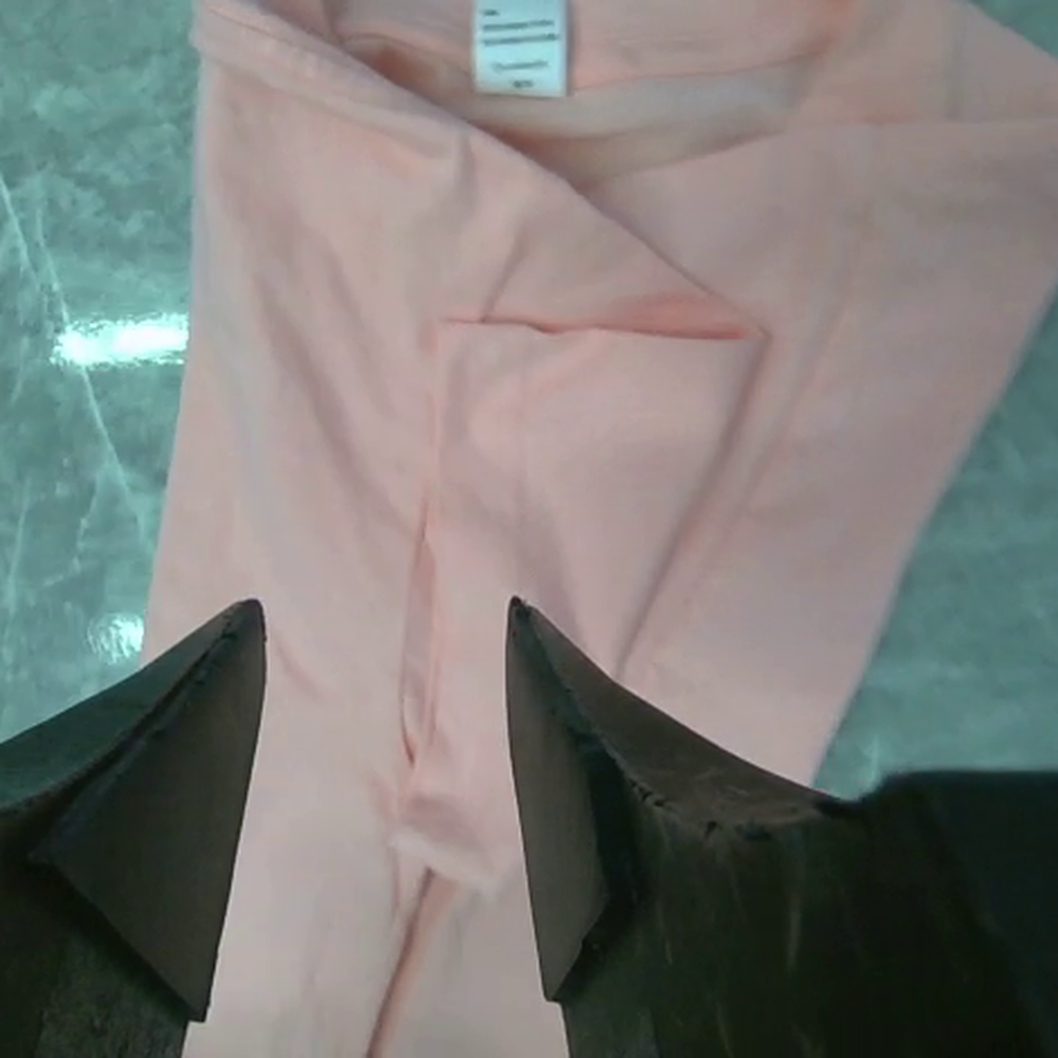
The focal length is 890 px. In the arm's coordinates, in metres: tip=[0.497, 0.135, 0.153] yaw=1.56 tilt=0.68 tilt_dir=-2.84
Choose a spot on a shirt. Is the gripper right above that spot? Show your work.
Shirt: pixel (576, 430)
Going straight down, the gripper lands at: (506, 476)
Gap right in the picture: about 0.021 m
Gap up in the picture: about 0.015 m
Picture right, in the arm's axes = (cos(yaw), sin(yaw)) = (cos(1.56), sin(1.56)) = (0.011, 1.000)
Picture up, in the arm's axes = (-sin(yaw), cos(yaw)) = (-1.000, 0.011)
Move = gap right * picture right + gap up * picture up = 0.021 * (0.011, 1.000) + 0.015 * (-1.000, 0.011) = (-0.015, 0.021) m
Goal = tip + move = (0.497, 0.135) + (-0.015, 0.021) = (0.482, 0.156) m
Length of the move = sqrt((-0.015)^2 + 0.021^2) = 0.026 m
Lined up (within 0.02 m)? 0.026 >= 0.02, so no
